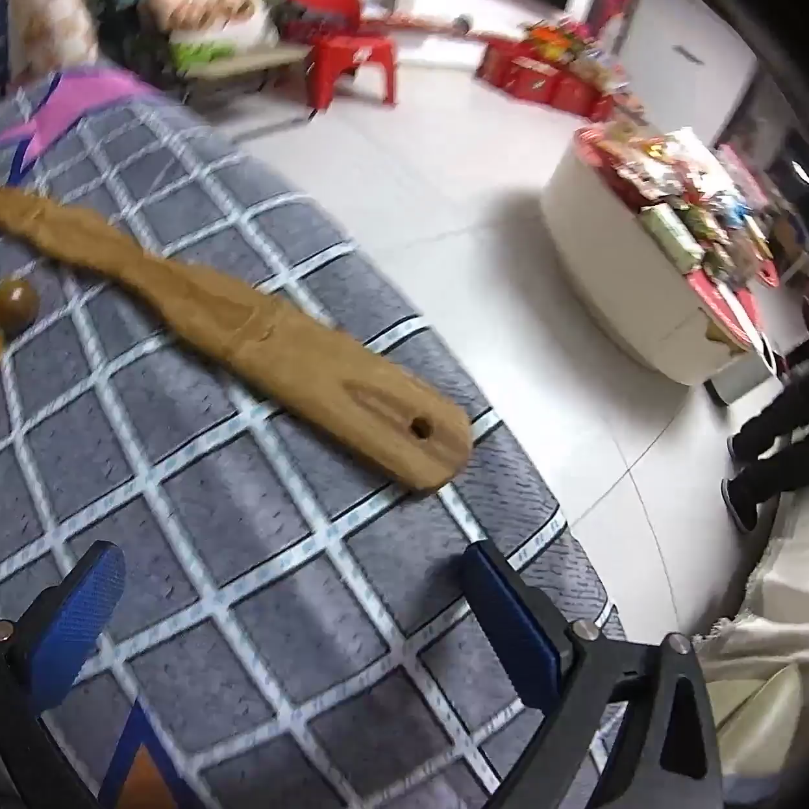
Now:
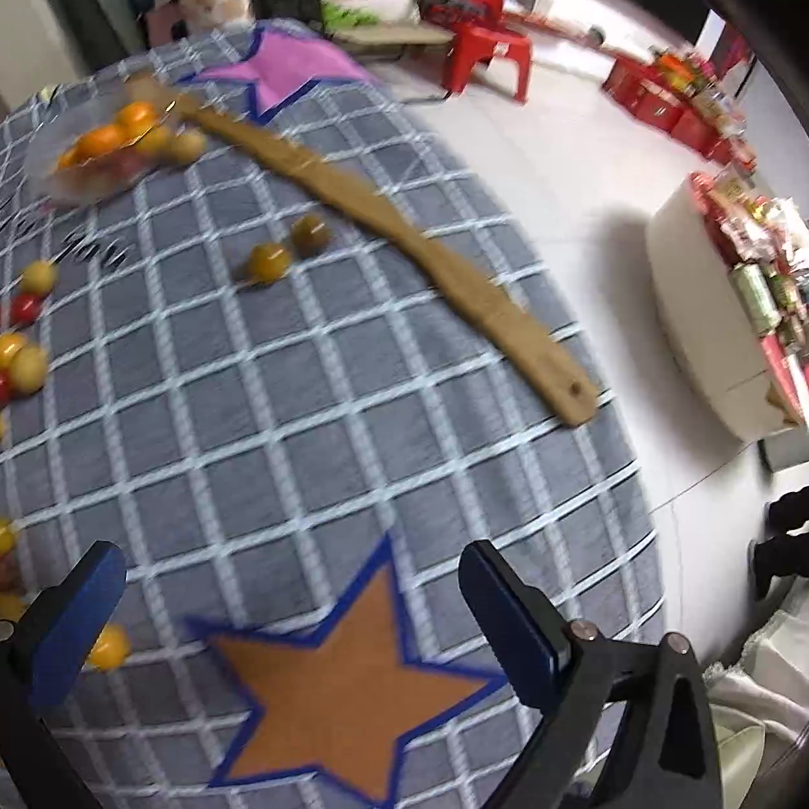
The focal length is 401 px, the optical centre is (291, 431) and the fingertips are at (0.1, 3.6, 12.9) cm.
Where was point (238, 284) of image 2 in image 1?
out of view
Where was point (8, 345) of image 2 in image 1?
out of view
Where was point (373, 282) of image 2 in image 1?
[86, 345]
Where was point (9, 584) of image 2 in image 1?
out of view
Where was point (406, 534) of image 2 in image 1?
[157, 709]
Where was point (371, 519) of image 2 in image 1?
[111, 686]
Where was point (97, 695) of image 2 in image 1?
out of view
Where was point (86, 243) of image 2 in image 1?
out of view
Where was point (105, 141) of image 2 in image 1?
out of view
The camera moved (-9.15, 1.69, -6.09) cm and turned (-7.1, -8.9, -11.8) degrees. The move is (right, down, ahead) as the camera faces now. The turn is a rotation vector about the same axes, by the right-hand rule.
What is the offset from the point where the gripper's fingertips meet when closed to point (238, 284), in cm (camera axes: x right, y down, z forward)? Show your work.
In image 1: out of view, so can't triangulate
Depth by eye ≈ 20.7 cm
Right of the camera ≈ -2.9 cm
Down from the camera ≈ -8.0 cm
From the fingertips = (right, down, depth) − fingertips = (-2.9, -8.0, 20.7) − (0.1, 3.6, 12.9) = (-3.0, -11.6, 7.8) cm
Between the fingers? no
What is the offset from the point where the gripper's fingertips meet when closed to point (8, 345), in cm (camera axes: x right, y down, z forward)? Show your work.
In image 1: out of view, so can't triangulate
Depth by eye ≈ 19.4 cm
Right of the camera ≈ -17.1 cm
Down from the camera ≈ -5.2 cm
From the fingertips = (right, down, depth) − fingertips = (-17.1, -5.2, 19.4) − (0.1, 3.6, 12.9) = (-17.2, -8.8, 6.5) cm
Between the fingers? no
